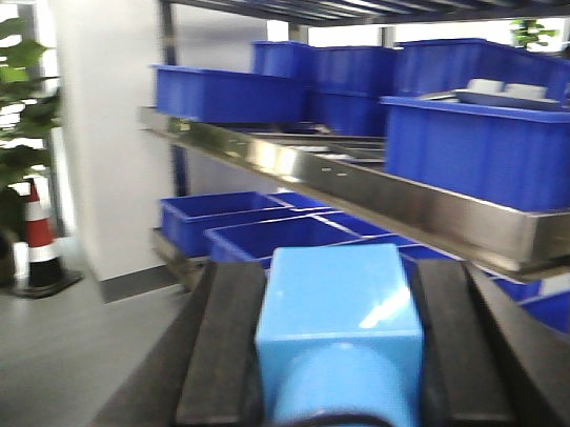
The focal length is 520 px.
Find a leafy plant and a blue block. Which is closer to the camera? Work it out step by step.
Leafy plant: pixel (28, 112), depth ≈ 251.5 cm
Blue block: pixel (342, 353), depth ≈ 8.6 cm
Comparison: 8.6 < 251.5
Closer to the camera: blue block
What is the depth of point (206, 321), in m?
0.092
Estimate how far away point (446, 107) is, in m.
0.904
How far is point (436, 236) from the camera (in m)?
0.902
